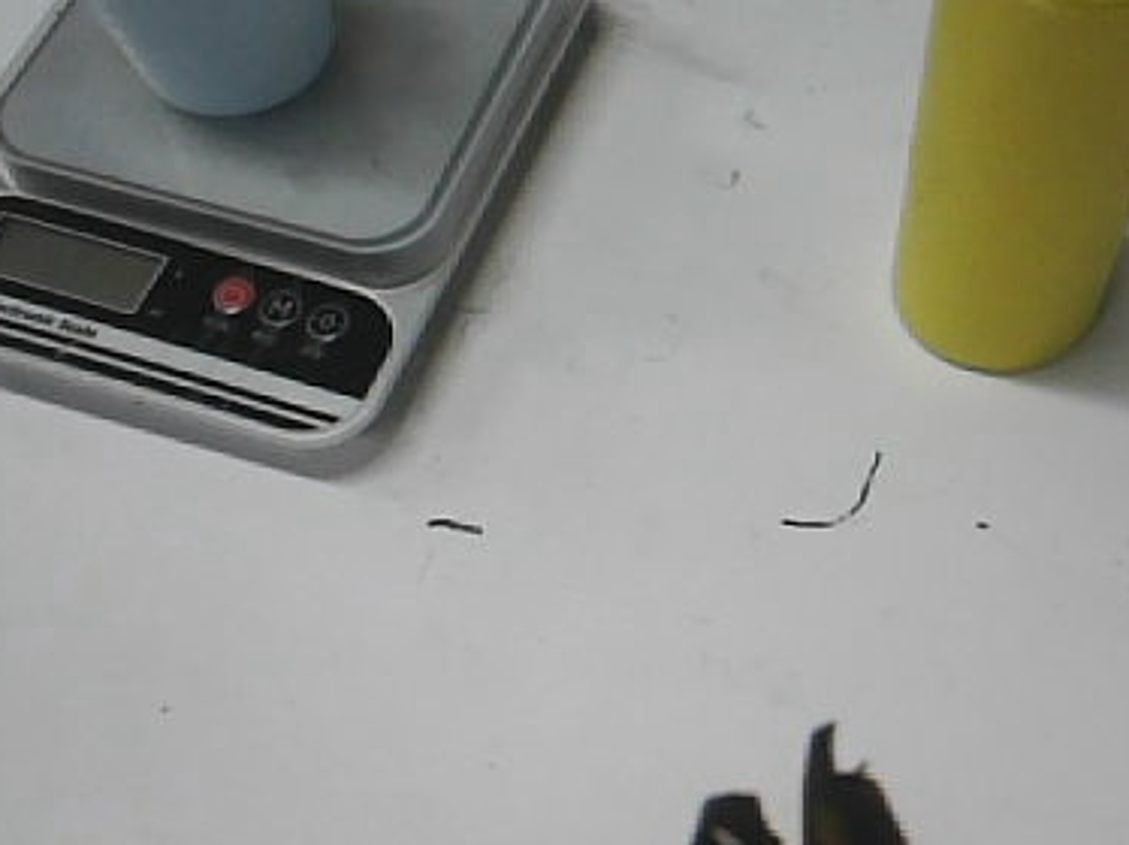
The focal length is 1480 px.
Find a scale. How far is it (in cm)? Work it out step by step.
Position in the image: (224, 282)
Edge pixels: (34, 31), (469, 248)
Size in pixels = sqrt((469 - 34)^2 + (248 - 31)^2) = 486 px
Physical size: about 14.7 cm
Distance from the camera = focal length * physical size / size in pixels = 1480 * 14.7 / 486 = 44.8 cm
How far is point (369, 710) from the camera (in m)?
0.389
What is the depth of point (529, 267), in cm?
45.8
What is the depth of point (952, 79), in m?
0.345
